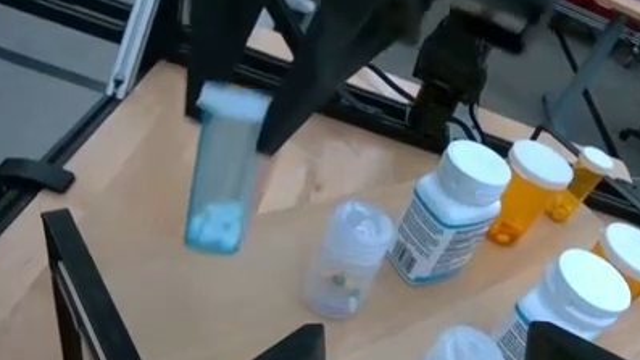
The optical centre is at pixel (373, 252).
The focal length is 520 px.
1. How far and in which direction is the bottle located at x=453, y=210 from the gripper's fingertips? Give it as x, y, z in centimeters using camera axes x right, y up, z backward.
(3.3, 4.1, -17.3)
